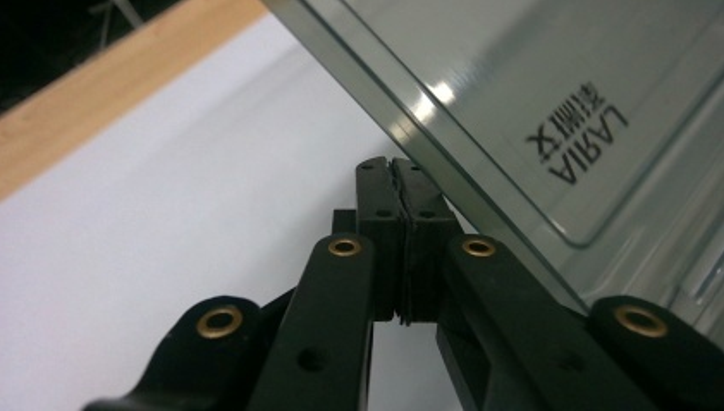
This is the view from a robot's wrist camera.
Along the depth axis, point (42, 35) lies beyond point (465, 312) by 1.103 m.
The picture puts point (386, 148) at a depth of 0.143 m.
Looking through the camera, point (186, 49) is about 0.231 m away.
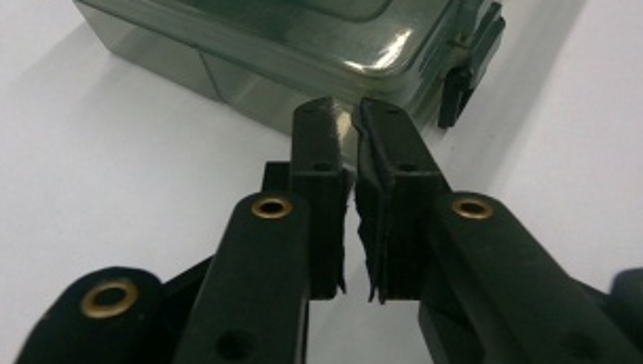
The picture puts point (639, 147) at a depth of 0.136 m.
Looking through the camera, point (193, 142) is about 0.154 m away.
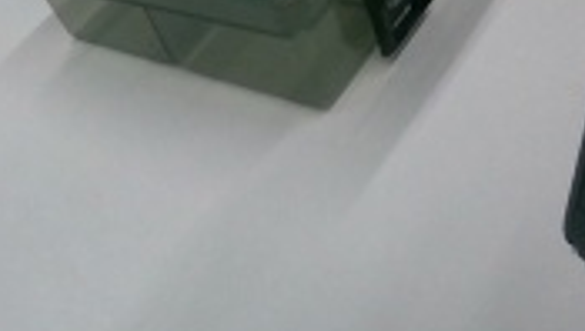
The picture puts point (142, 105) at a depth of 0.248 m.
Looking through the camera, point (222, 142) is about 0.225 m away.
